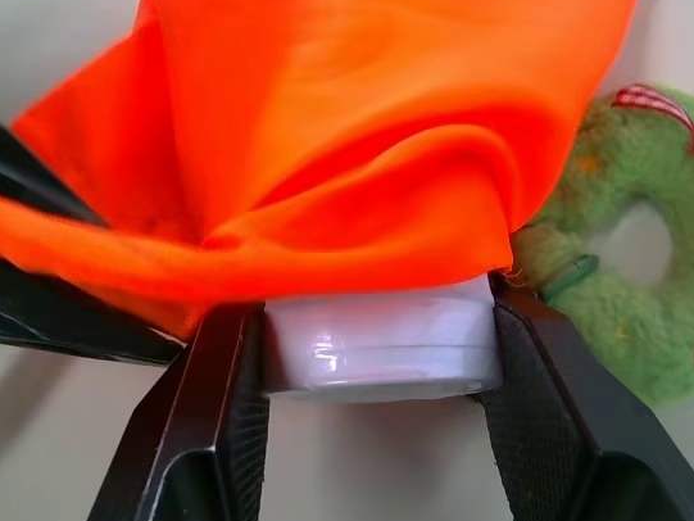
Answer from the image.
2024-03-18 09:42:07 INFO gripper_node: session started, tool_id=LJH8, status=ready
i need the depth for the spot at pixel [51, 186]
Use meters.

0.083 meters

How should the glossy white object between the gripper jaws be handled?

It should be held with a steady, moderate grip, as its smooth surface may slip.

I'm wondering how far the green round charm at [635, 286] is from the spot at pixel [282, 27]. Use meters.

0.091 meters

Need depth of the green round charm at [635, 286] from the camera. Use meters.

0.113 meters

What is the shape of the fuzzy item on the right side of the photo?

It is shaped like a ring with a hole in the middle.

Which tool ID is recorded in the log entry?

The recorded tool ID is LJH8.

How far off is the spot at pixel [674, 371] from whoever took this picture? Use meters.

0.104 meters

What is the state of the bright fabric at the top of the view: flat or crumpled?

Crumpled and draped

